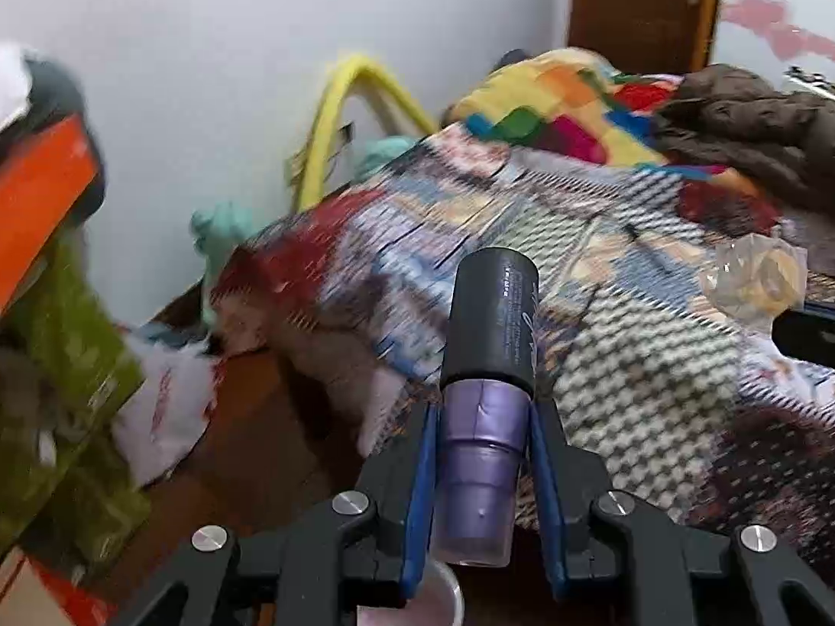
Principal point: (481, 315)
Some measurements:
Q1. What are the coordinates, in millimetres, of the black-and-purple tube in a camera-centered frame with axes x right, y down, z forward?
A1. (1, 9, 119)

